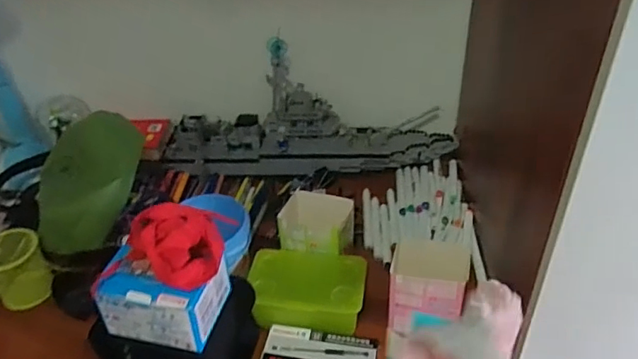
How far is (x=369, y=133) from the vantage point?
1034 millimetres

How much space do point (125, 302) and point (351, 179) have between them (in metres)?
0.529

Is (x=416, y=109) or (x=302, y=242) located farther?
(x=416, y=109)

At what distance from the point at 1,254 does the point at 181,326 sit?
1.610 feet

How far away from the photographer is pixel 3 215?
1001mm

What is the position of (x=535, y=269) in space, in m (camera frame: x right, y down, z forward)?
(0.250, 0.104, 0.602)

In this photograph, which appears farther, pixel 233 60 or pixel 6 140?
pixel 233 60

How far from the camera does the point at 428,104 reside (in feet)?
3.387

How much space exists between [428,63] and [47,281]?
0.791 metres

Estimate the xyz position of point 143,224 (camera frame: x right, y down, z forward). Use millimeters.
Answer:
(-205, 53, 610)

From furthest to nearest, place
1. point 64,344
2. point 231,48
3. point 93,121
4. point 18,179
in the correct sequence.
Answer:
point 231,48
point 18,179
point 64,344
point 93,121

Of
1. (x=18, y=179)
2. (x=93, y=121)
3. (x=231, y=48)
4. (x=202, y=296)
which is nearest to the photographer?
(x=202, y=296)

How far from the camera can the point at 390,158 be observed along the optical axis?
1.022 metres

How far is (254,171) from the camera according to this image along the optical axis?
1.038 metres

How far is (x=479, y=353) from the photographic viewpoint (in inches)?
12.71

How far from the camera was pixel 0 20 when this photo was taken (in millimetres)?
940

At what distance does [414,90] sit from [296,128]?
247mm

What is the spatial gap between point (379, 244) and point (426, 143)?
0.247 m

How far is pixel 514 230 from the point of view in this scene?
688 millimetres

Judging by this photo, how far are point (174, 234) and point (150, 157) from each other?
48.7cm

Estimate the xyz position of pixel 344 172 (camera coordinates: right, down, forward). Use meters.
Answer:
(0.050, -0.015, 1.042)

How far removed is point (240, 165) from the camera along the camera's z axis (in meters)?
1.038

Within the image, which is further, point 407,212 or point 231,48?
point 231,48
